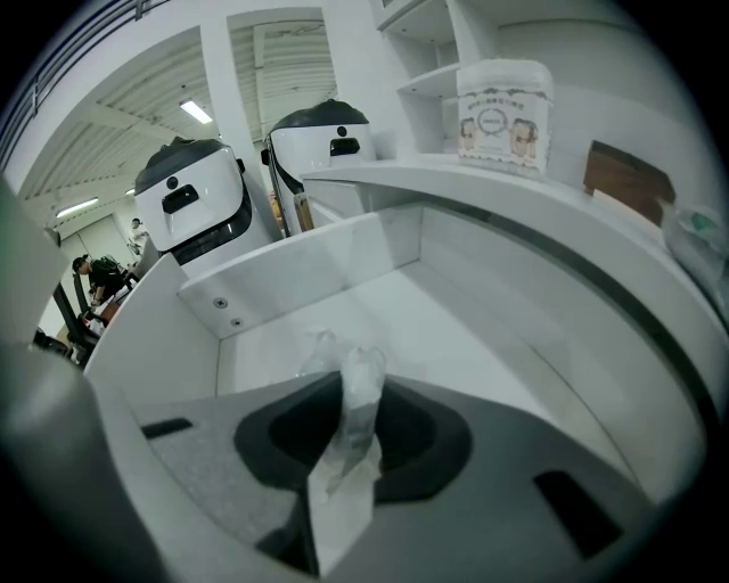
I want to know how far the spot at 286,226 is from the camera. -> 107.4 centimetres
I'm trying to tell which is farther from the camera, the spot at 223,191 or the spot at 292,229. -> the spot at 292,229
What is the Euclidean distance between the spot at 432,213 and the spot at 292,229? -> 98.5 centimetres
